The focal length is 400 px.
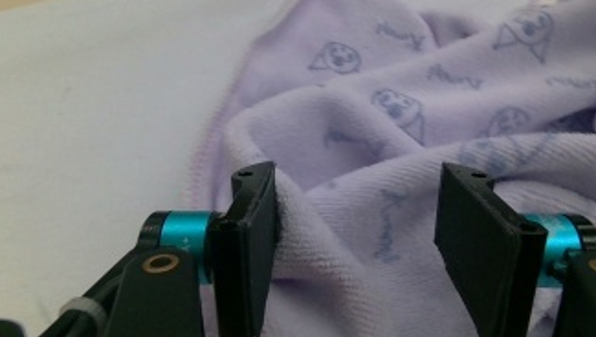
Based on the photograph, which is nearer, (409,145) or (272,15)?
(409,145)

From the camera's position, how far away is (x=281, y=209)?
103mm

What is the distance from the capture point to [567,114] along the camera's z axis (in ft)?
0.56

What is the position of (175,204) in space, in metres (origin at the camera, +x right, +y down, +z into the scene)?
(-0.049, 0.014, 0.162)

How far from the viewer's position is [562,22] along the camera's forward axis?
17.7cm

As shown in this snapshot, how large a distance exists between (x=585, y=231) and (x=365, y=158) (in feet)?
0.29

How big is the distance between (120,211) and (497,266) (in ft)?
0.45

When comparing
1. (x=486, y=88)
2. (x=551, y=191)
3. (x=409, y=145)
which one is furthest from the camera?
(x=486, y=88)

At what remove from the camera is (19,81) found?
0.675ft

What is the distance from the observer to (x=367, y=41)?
208mm

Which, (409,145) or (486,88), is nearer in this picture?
(409,145)

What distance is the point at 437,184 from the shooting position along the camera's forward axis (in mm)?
119

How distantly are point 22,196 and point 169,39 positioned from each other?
4.56 inches

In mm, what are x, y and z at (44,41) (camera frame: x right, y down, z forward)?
(-139, -70, 227)

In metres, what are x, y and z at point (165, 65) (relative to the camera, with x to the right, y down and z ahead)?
(-0.070, -0.055, 0.217)

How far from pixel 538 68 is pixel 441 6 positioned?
112 mm

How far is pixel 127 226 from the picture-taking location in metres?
0.15

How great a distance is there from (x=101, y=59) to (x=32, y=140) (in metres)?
0.06

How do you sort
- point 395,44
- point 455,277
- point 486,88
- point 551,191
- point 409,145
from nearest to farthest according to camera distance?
point 455,277 < point 551,191 < point 409,145 < point 486,88 < point 395,44

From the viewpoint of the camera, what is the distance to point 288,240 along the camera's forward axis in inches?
3.91

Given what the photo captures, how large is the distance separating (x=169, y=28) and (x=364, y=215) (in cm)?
18.2

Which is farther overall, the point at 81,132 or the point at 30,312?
the point at 81,132

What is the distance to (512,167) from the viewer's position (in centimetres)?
12.0
